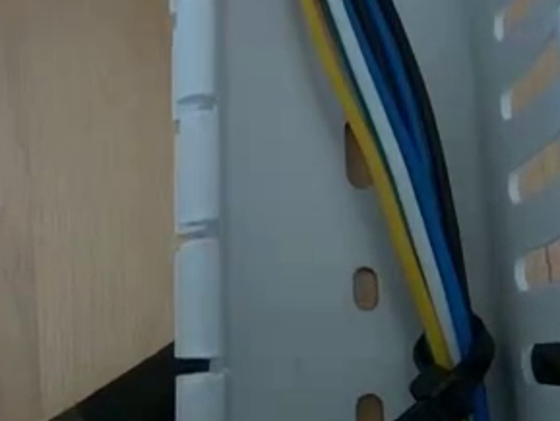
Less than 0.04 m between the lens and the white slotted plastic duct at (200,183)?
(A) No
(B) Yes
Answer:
(A)
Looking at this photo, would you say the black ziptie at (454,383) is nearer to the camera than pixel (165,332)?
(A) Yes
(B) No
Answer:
(A)
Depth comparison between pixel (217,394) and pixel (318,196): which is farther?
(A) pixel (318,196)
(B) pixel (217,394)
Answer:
(A)
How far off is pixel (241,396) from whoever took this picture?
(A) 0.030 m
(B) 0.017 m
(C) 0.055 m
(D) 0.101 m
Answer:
(D)
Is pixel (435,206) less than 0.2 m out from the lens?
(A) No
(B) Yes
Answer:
(B)
